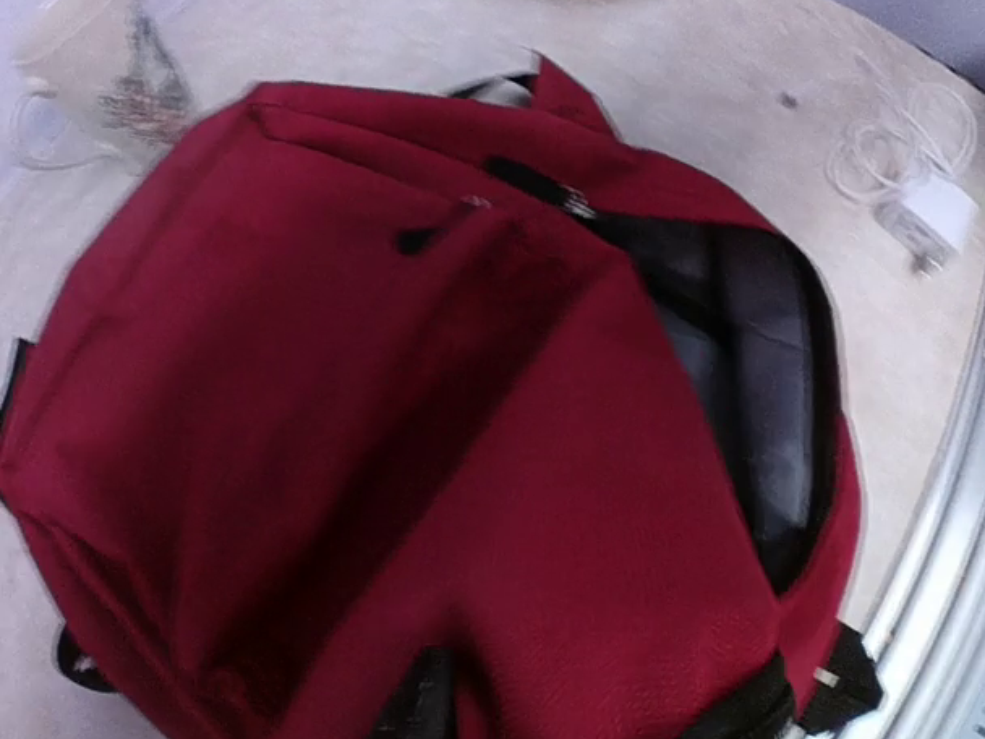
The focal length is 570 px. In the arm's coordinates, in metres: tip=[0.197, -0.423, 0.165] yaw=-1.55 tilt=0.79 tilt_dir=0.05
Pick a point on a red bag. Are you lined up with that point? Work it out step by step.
Red bag: pixel (358, 452)
Where the gripper would land if it went straight down: (536, 615)
Error right in the picture ≈ -0.067 m
Error up in the picture ≈ 0.064 m
Picture right, in the arm's axes = (cos(yaw), sin(yaw)) = (cos(-1.55), sin(-1.55)) = (0.021, -1.000)
Picture up, in the arm's axes = (-sin(yaw), cos(yaw)) = (1.000, 0.021)
Move = error right × picture right + error up × picture up = -0.067 × (0.021, -1.000) + 0.064 × (1.000, 0.021) = (0.063, 0.068) m
New position = tip + move = (0.197, -0.423) + (0.063, 0.068) = (0.260, -0.355) m
Length of the move = √(0.063² + 0.068²) = 0.093 m
Lined up (within 0.02 m)? 0.093 ≥ 0.02, so no
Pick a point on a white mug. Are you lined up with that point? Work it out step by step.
White mug: pixel (91, 52)
Where the gripper would land if it went straight down: (536, 615)
Error right in the picture ≈ -0.243 m
Error up in the picture ≈ 0.275 m
Picture right, in the arm's axes = (cos(yaw), sin(yaw)) = (cos(-1.55), sin(-1.55)) = (0.021, -1.000)
Picture up, in the arm's axes = (-sin(yaw), cos(yaw)) = (1.000, 0.021)
Move = error right × picture right + error up × picture up = -0.243 × (0.021, -1.000) + 0.275 × (1.000, 0.021) = (0.270, 0.249) m
New position = tip + move = (0.197, -0.423) + (0.270, 0.249) = (0.467, -0.174) m
Length of the move = √(0.270² + 0.249²) = 0.367 m
Lined up (within 0.02 m)? 0.367 ≥ 0.02, so no
